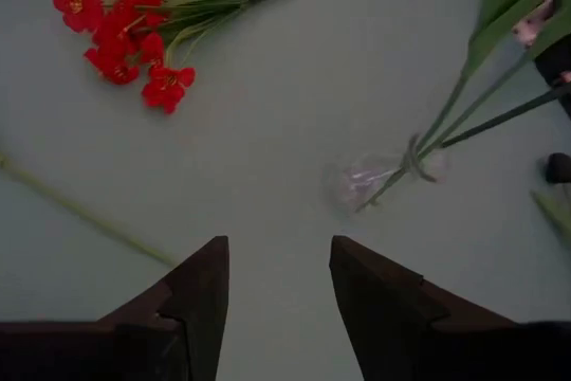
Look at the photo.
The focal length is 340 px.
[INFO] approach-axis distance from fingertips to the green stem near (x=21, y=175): 14.1 cm
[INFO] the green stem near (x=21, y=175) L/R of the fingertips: left
